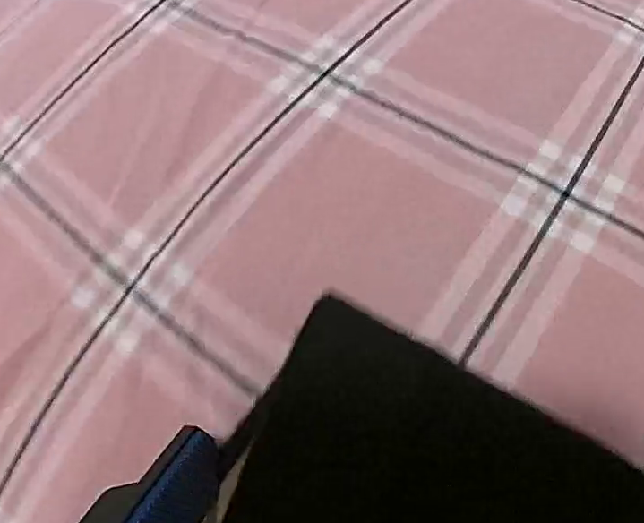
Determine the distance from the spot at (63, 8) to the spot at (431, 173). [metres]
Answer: I get 0.194 metres.
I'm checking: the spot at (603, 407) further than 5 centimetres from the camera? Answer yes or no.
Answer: Yes
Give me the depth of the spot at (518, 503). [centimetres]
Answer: Estimated at 10.1 centimetres.
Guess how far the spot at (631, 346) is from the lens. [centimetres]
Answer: Estimated at 11.4 centimetres.
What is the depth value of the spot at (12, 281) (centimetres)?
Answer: 14.7 centimetres, roughly.
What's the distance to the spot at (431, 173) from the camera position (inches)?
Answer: 5.7 inches, roughly.
